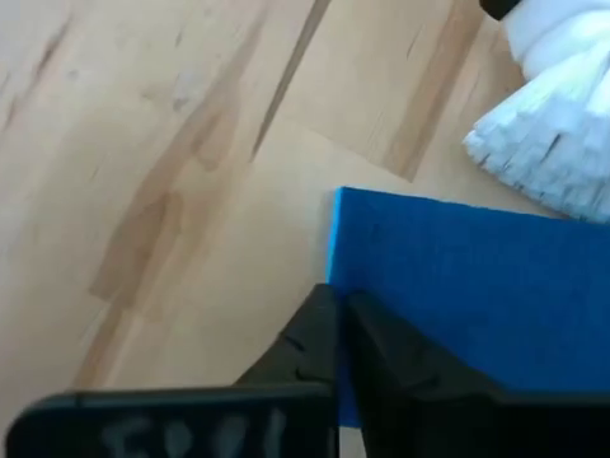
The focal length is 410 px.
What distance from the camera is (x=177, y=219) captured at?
0.333 feet

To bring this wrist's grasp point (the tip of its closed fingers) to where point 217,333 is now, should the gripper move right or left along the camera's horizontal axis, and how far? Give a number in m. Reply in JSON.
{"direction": "left", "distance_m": 0.033}

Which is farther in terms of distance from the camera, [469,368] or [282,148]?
[282,148]

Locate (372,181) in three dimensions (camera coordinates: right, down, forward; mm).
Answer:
(18, -13, 110)

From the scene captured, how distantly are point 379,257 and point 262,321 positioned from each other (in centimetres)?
3.4

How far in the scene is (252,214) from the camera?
10.5 centimetres

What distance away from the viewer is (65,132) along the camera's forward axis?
0.097 m

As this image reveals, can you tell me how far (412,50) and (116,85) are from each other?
0.077 m

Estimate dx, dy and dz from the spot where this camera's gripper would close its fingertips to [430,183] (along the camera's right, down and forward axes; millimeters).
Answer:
(23, -33, 4)

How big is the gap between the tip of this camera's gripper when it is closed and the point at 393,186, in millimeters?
34

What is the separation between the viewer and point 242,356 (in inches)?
4.10

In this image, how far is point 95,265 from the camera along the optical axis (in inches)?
3.86

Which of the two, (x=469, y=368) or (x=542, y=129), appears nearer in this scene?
(x=469, y=368)

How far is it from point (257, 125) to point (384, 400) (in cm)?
7.1

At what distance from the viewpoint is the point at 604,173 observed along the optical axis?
97mm

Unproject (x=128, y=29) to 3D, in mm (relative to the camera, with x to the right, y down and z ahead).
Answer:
(-42, -48, 99)

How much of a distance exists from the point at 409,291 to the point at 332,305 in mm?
24

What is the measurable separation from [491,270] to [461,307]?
1.2 centimetres

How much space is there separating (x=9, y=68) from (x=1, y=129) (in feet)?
0.047

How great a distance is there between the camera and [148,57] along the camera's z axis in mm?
100

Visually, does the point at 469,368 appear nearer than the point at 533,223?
Yes

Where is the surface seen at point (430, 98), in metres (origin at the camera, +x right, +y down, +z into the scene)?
(0.035, -0.036, 0.113)

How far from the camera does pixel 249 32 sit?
0.343 ft

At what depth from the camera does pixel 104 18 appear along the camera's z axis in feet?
0.323
